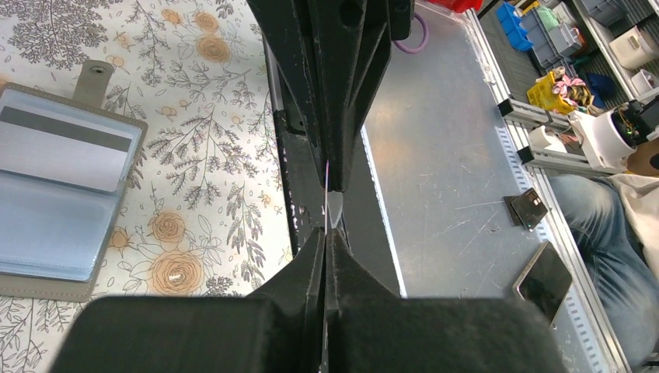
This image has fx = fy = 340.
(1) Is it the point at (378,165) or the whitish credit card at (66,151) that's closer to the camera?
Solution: whitish credit card at (66,151)
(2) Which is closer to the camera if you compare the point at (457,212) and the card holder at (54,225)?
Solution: card holder at (54,225)
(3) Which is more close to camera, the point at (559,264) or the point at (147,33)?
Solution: point at (147,33)
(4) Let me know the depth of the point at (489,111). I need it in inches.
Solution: 26.2
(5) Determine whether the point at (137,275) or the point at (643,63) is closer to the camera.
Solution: point at (137,275)
